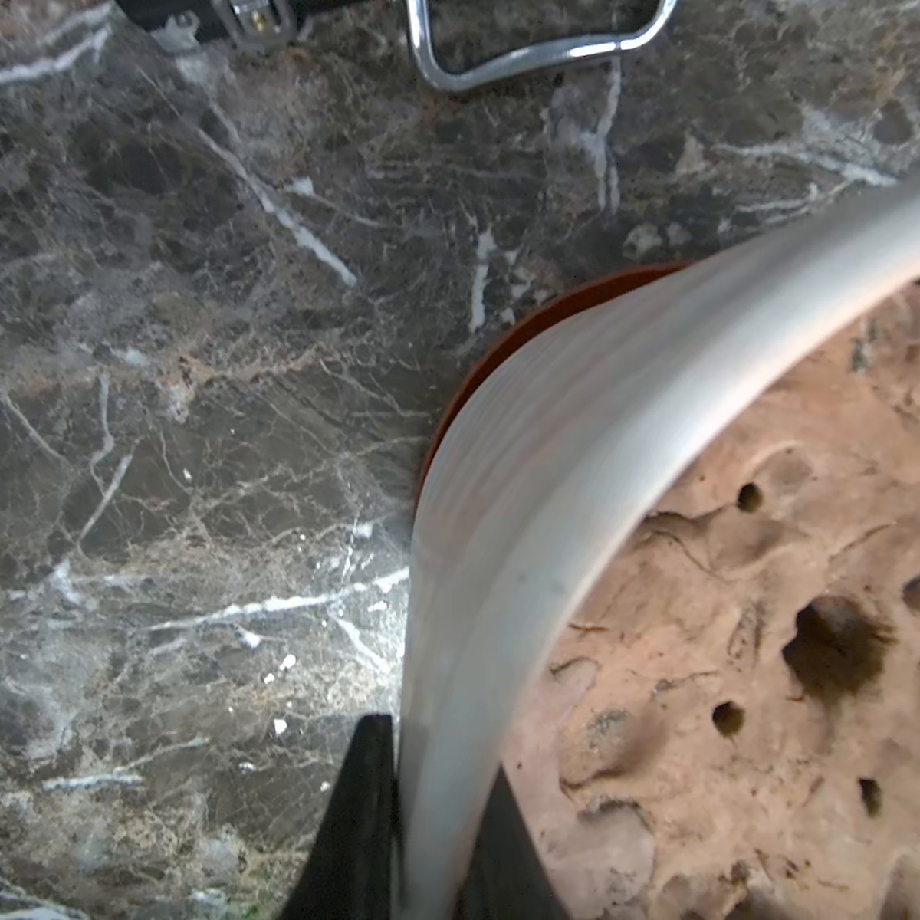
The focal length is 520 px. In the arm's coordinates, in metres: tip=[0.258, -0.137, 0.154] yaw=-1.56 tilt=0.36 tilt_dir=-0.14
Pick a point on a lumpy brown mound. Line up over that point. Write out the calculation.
Lumpy brown mound: at (849, 714)
Where the gripper would land: (408, 526)
Gap right in the image ≈ 0.087 m
Gap up in the image ≈ -0.002 m
Image right, in the arm's axes = (cos(yaw), sin(yaw)) = (cos(-1.56), sin(-1.56)) = (0.011, -1.000)
Image up, in the arm's axes = (-sin(yaw), cos(yaw)) = (1.000, 0.011)
Move = gap right × image right + gap up × image up = 0.087 × (0.011, -1.000) + (-0.002) × (1.000, 0.011) = (-0.001, -0.087) m
Target = tip + move = (0.258, -0.137) + (-0.001, -0.087) = (0.257, -0.224) m
Length of the move = √((-0.001)² + (-0.087)²) = 0.087 m
Lined up already (within 0.02 m)? 0.087 ≥ 0.02, so no
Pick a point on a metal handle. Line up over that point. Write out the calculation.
Metal handle: at (573, 49)
Where the gripper would land: (408, 526)
Gap right in the image ≈ 0.066 m
Gap up in the image ≈ 0.181 m
Image right, in the arm's axes = (cos(yaw), sin(yaw)) = (cos(-1.56), sin(-1.56)) = (0.011, -1.000)
Image up, in the arm's axes = (-sin(yaw), cos(yaw)) = (1.000, 0.011)
Move = gap right × image right + gap up × image up = 0.066 × (0.011, -1.000) + 0.181 × (1.000, 0.011) = (0.182, -0.064) m
Target = tip + move = (0.258, -0.137) + (0.182, -0.064) = (0.440, -0.201) m
Length of the move = √(0.182² + (-0.064)²) = 0.193 m
Lined up already (within 0.02 m)? 0.193 ≥ 0.02, so no
